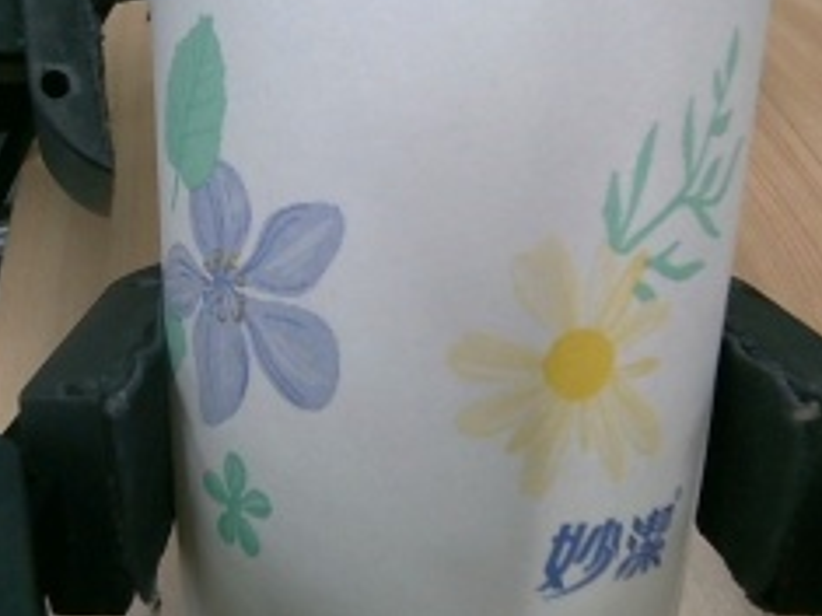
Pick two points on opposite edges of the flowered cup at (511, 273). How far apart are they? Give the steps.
Real size ~ 5.1 cm
Edge pixels: (166, 273), (729, 273)
Size in the image = 729 - 166 = 563 px
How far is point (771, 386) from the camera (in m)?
0.07
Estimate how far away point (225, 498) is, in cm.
7.1
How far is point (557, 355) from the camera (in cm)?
6.0
